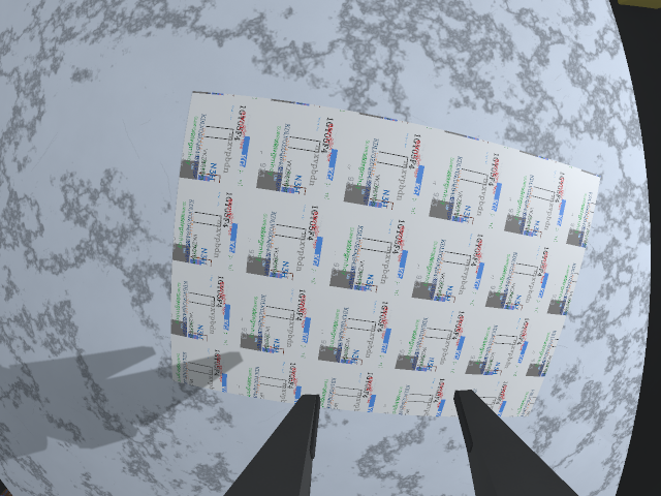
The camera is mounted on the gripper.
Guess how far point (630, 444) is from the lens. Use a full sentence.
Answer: The camera is separated from point (630, 444) by 1204 mm.
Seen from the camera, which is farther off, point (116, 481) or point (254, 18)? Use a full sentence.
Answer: Out of point (116, 481) and point (254, 18), the one further from the camera is point (116, 481).
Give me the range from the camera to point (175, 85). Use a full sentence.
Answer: In this image, the depth of point (175, 85) is roughly 218 mm.
